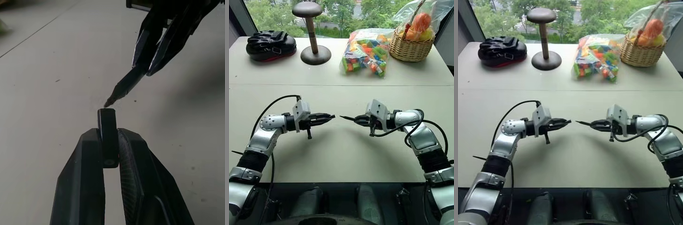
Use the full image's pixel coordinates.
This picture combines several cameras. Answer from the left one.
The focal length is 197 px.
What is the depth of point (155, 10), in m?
0.164
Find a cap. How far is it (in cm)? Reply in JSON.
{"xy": [108, 131], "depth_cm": 9.6}
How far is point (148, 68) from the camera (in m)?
0.161
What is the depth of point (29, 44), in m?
0.285
